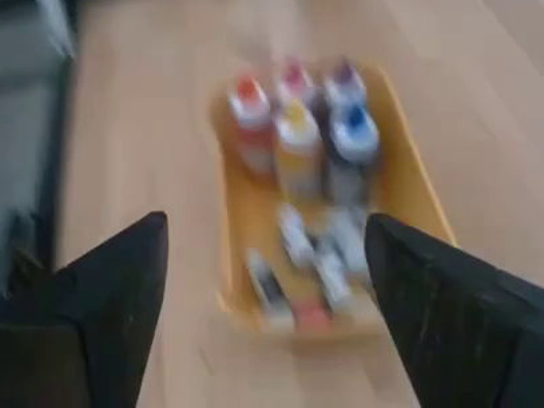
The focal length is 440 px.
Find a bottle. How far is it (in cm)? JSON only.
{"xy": [300, 159], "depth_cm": 30.8}
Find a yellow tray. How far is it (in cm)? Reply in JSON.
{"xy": [404, 194], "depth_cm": 30.8}
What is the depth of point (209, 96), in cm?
47.2
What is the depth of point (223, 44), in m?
0.515
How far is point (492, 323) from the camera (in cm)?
6.2
